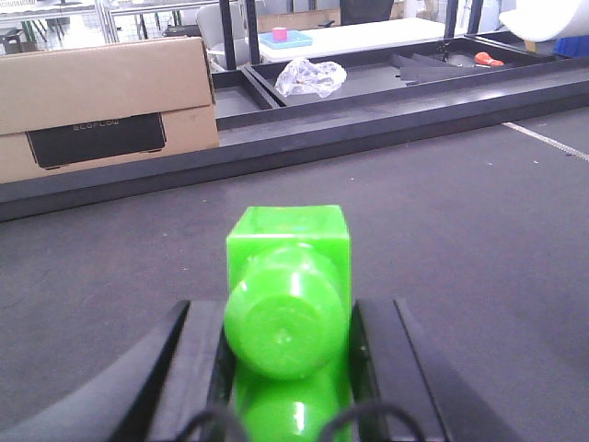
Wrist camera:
Operator: Out of pixel (507,258) and the belt at (479,212), which one is the farther away?
Robot: The belt at (479,212) is the more distant one.
Operator: Compared with the crumpled plastic bag at (312,76), is the bright green block at (287,240) farther from the camera?
Robot: Nope
Operator: From the camera, how far is pixel (295,412)?
Robot: That's 3.7 inches.
Operator: So how far is the bright green block at (287,240) from the crumpled plastic bag at (312,76)?
Robot: I'd say 71.4 inches.
